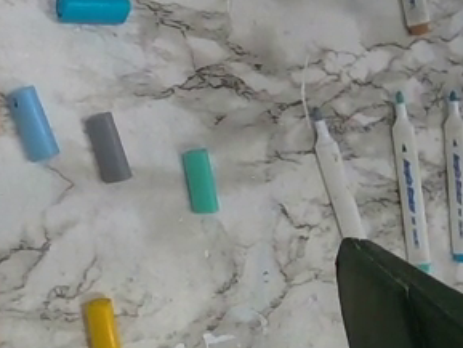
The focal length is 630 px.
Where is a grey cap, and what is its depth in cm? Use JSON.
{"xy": [101, 127], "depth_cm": 27.6}
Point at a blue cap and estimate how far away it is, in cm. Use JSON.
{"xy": [76, 7], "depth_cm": 26.5}
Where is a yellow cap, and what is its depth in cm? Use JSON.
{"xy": [104, 339], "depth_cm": 28.0}
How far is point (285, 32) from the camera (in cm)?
33.4
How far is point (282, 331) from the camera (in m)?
0.34
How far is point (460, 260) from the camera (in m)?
0.41
